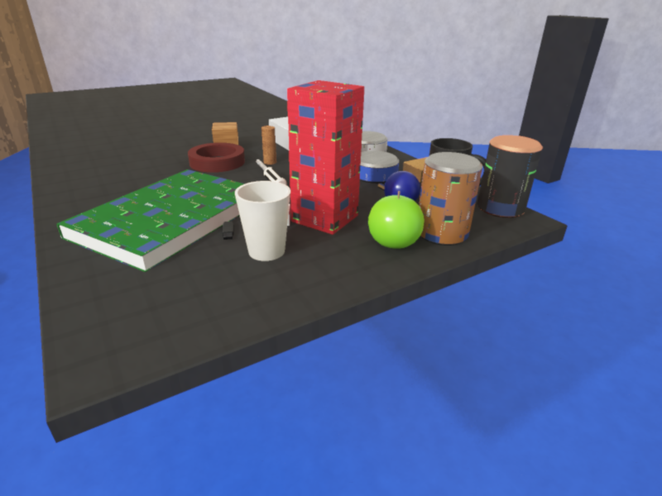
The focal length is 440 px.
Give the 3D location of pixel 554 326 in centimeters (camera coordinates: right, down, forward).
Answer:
(83.1, 29.1, 163.5)

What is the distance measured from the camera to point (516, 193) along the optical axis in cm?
65.2

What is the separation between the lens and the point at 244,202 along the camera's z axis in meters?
0.514

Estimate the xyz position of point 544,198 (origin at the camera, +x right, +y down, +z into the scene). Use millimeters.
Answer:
(1282, -296, 2639)

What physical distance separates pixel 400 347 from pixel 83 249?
3.787ft

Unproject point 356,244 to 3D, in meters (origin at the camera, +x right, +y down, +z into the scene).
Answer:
(0.035, -0.005, 0.600)

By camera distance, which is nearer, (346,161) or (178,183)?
(346,161)

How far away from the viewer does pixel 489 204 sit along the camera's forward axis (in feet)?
2.219

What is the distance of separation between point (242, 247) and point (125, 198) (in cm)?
21.6

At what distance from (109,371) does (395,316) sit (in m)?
1.357

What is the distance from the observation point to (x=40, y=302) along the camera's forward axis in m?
0.480

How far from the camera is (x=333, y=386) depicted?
1369 millimetres

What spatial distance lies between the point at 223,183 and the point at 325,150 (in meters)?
0.226

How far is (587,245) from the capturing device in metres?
2.157

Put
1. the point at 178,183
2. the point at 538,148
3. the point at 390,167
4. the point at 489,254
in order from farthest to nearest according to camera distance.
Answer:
the point at 390,167 > the point at 178,183 > the point at 538,148 > the point at 489,254

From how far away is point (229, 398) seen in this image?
1321mm

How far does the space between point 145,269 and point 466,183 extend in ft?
1.350

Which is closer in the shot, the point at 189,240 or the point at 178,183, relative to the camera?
the point at 189,240

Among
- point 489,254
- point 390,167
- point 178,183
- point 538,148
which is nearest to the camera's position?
point 489,254

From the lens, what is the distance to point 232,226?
62.3 centimetres

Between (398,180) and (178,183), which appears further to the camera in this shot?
(178,183)

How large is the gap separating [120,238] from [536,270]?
6.030 feet

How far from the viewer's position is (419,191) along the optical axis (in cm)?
68.2
